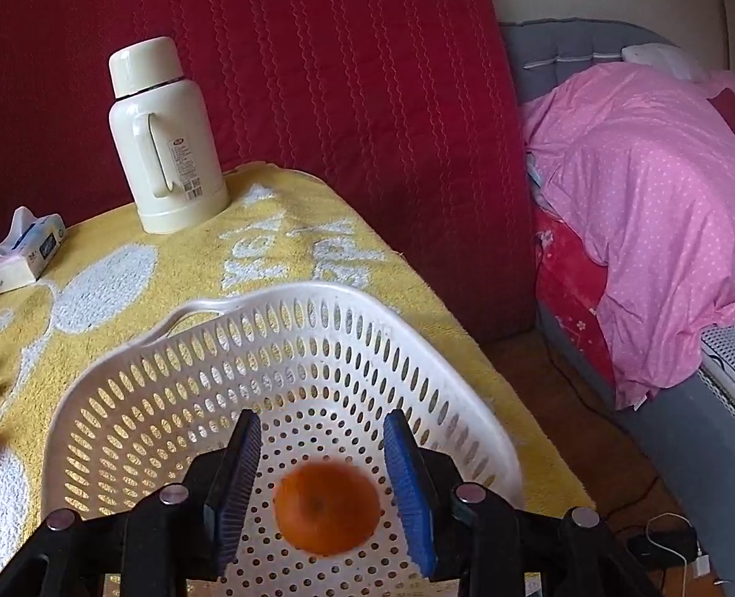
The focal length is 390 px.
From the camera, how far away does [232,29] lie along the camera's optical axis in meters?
0.766

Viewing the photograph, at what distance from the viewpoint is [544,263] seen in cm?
113.6

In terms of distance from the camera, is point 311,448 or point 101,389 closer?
point 101,389

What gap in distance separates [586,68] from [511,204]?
0.840 metres

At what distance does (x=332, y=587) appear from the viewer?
13.4 centimetres

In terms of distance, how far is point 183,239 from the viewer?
40.0cm

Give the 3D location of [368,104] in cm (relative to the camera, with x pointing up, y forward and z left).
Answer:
(50.0, 91.6, -1.5)

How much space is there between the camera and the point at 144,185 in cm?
39.9

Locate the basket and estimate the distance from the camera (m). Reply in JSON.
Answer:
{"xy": [121, 409], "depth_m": 0.157}

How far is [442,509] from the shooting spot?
74mm

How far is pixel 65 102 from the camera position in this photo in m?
0.685

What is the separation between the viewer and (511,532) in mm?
63

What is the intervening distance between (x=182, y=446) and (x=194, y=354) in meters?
0.053

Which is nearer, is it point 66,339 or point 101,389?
point 101,389

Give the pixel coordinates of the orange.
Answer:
(326,509)

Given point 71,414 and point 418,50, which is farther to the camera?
point 418,50

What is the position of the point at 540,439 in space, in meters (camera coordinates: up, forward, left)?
(-0.079, 0.202, -0.104)

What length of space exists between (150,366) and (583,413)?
3.731 ft

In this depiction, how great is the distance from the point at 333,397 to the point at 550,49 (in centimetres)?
157.3
